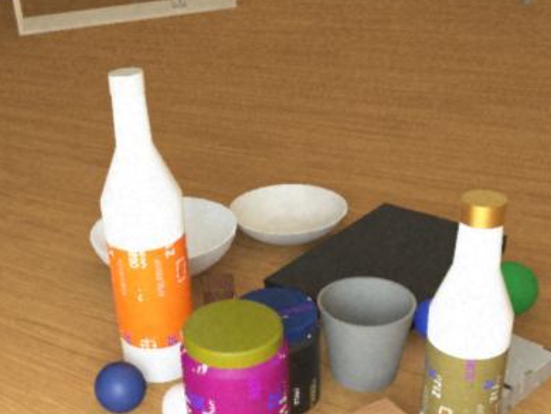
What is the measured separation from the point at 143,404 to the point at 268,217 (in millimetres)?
409

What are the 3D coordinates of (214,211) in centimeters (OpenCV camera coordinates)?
(-8.0, 0.6, 99.4)

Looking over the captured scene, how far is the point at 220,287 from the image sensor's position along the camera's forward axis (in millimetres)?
833

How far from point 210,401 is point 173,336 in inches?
6.63

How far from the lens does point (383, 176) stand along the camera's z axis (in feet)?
3.89

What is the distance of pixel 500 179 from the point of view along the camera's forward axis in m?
1.16

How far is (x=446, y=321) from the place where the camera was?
575 millimetres

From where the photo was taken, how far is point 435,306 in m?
0.59

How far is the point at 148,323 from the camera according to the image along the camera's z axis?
0.71 m

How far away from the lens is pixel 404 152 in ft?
4.17

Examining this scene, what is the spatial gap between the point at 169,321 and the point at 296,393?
139 mm

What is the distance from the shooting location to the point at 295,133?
1.37 metres

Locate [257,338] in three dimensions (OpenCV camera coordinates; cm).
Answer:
(-1.3, 9.7, 56.0)

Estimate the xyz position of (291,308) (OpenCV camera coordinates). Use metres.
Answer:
(0.014, 0.090, 0.675)

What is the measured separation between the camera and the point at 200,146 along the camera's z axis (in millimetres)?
1338
